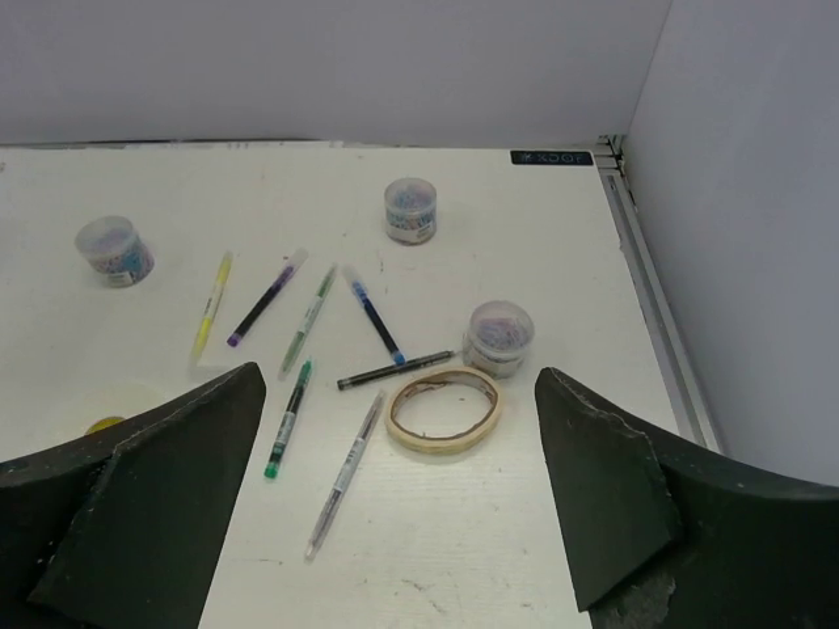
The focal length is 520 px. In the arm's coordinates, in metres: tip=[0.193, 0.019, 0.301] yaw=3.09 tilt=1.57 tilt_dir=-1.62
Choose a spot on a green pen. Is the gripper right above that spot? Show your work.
Green pen: pixel (316, 304)
Going straight down, the gripper lands at: (423, 593)
Gap right in the image ≈ -0.115 m
Gap up in the image ≈ 0.275 m
Image right, in the arm's axes = (cos(yaw), sin(yaw)) = (cos(3.09), sin(3.09)) = (-0.999, 0.052)
Image up, in the arm's axes = (-sin(yaw), cos(yaw)) = (-0.052, -0.999)
Move = gap right × image right + gap up × image up = -0.115 × (-0.999, 0.052) + 0.275 × (-0.052, -0.999) = (0.101, -0.281) m
Target = tip + move = (0.193, 0.019) + (0.101, -0.281) = (0.294, -0.262) m
Length of the move = √(0.101² + (-0.281)²) = 0.299 m
Lined up (within 0.02 m)? 0.299 ≥ 0.02, so no
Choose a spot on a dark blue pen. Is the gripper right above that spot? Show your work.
Dark blue pen: pixel (350, 274)
Going straight down, the gripper lands at: (423, 593)
Gap right in the image ≈ -0.084 m
Gap up in the image ≈ 0.320 m
Image right, in the arm's axes = (cos(yaw), sin(yaw)) = (cos(3.09), sin(3.09)) = (-0.999, 0.052)
Image up, in the arm's axes = (-sin(yaw), cos(yaw)) = (-0.052, -0.999)
Move = gap right × image right + gap up × image up = -0.084 × (-0.999, 0.052) + 0.320 × (-0.052, -0.999) = (0.067, -0.324) m
Target = tip + move = (0.193, 0.019) + (0.067, -0.324) = (0.260, -0.305) m
Length of the move = √(0.067² + (-0.324)²) = 0.331 m
Lined up (within 0.02 m)? 0.331 ≥ 0.02, so no
